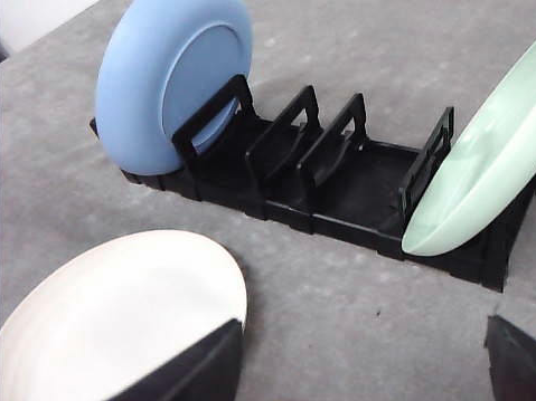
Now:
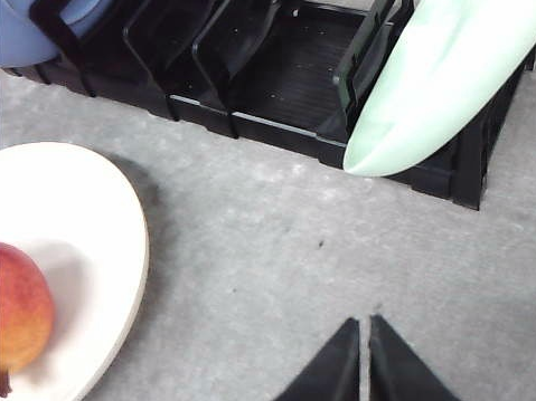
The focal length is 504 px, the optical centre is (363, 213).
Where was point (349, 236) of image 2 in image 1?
[401, 308]
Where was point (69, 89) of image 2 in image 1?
[181, 195]
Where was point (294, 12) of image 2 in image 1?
[360, 147]
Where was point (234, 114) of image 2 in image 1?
[314, 215]
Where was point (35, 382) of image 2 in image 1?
out of view
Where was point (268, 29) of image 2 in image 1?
[341, 157]
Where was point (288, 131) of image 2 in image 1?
[354, 228]
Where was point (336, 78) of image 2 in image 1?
[400, 189]
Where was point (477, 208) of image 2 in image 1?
[501, 290]
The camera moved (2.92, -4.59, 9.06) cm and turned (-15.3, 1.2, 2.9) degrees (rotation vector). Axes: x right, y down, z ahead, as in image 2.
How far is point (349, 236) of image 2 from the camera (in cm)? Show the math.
In image 1: (401, 308)
Lens distortion: small
Corrected for the turn = (401, 308) rotated by (15.3, -1.2, -2.9) degrees = (391, 170)
Disparity in y = 170 - 236 = -66 px
Pixels from centre = 170 - 213 = -43 px
Depth = (focal length × move down - pixels from centre × move ahead) / disparity = (504 × (-4.59) - (-43) × 9.06) / (-66) = (-2313.36 - (-389.58)) / (-66) = -1923.78 / (-66) = 29.1 cm
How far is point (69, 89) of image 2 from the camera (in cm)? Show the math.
In image 1: (181, 195)
Lens distortion: small
Corrected for the turn = (181, 195) rotated by (15.3, -1.2, -2.9) degrees = (156, 65)
Disparity in x = 156 - 69 = 87 px
Pixels from centre = 156 - 363 = -207 px
Depth = (focal length × move right - pixels from centre × move ahead) / disparity = (504 × 2.92 - (-207) × 9.06) / 87 = (1471.68 - (-1875.42)) / 87 = 3347.1 / 87 = 38.5 cm
